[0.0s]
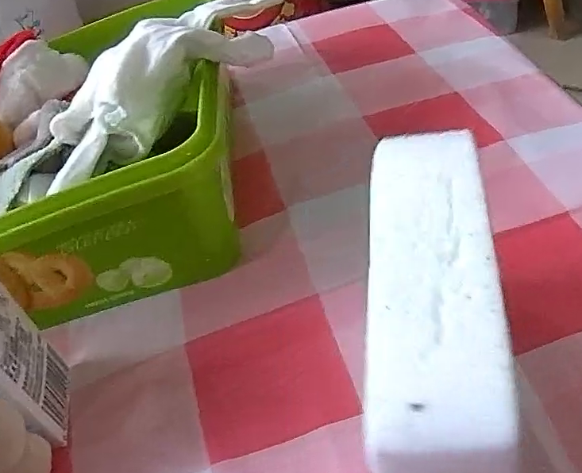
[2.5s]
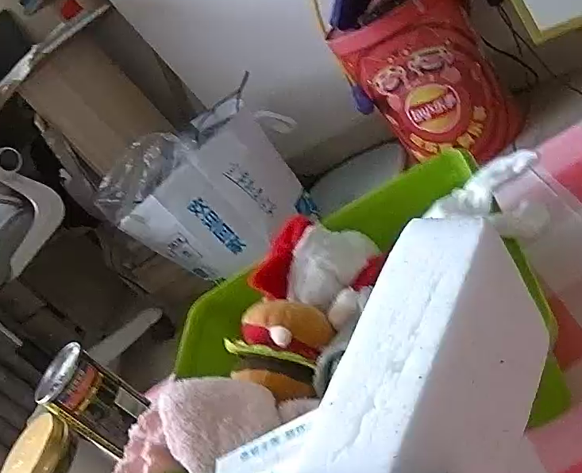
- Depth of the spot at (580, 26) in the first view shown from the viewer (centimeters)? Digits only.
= 93.8
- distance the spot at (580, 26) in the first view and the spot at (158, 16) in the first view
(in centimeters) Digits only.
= 86.9
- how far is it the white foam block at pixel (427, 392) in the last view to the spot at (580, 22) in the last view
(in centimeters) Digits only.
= 91.2
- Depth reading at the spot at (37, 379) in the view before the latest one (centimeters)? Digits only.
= 20.1
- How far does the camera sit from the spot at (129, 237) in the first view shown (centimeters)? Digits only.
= 22.6
